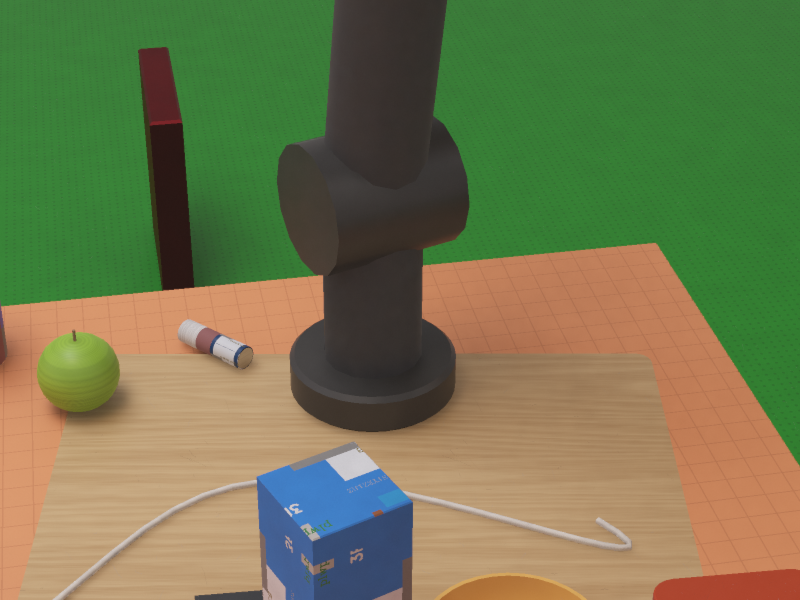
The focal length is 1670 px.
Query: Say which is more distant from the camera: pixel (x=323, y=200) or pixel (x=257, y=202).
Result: Pixel (x=257, y=202)
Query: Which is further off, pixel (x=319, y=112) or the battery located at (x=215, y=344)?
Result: Pixel (x=319, y=112)
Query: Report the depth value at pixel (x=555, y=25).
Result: About 12.4 feet
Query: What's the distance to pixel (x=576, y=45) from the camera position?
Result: About 12.1 feet
